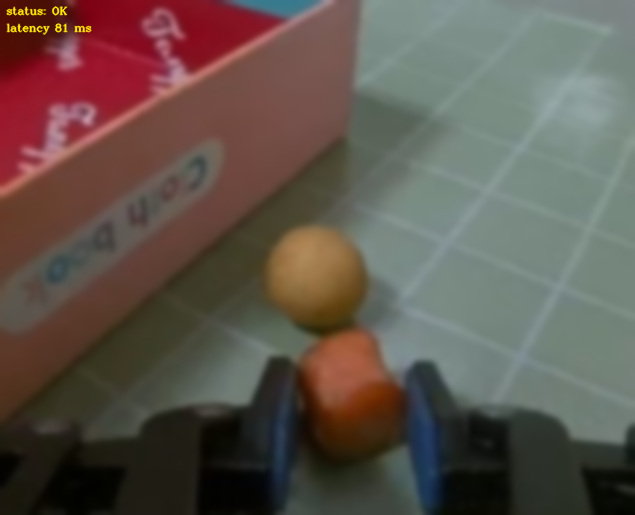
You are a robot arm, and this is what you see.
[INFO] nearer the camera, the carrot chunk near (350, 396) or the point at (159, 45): carrot chunk near (350, 396)
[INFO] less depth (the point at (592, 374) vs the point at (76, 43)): point at (592, 374)
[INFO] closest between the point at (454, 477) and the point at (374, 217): point at (454, 477)
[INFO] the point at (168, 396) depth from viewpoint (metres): 0.17
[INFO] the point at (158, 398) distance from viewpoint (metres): 0.17
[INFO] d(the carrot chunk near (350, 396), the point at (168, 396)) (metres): 0.06
